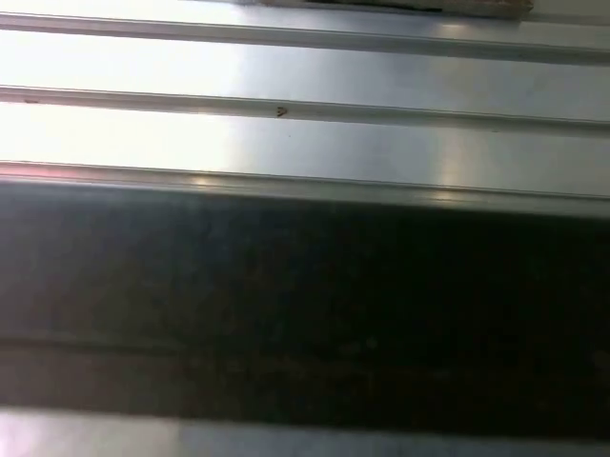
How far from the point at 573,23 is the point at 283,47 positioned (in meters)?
0.156

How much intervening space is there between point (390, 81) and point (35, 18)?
191 millimetres

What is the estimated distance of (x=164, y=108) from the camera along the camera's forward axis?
194mm

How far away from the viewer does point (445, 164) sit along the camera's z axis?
0.189 m

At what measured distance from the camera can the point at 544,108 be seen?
194 millimetres

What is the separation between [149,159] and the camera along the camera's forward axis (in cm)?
18.7

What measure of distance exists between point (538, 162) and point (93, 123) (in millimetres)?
227

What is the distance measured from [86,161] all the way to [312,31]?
0.134m

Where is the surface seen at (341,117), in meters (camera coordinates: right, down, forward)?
(0.020, -0.060, 0.197)

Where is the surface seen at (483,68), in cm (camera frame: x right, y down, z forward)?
(9.6, -8.7, 19.8)

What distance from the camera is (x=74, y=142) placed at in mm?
188

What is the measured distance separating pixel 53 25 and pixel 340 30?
6.03 inches

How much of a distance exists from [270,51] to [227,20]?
29mm

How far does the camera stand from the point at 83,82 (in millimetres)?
194

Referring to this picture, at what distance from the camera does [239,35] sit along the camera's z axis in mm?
199

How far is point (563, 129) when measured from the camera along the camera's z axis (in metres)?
0.195

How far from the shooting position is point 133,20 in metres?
0.198

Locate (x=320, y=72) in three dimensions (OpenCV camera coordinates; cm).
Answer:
(0.9, -8.4, 19.8)
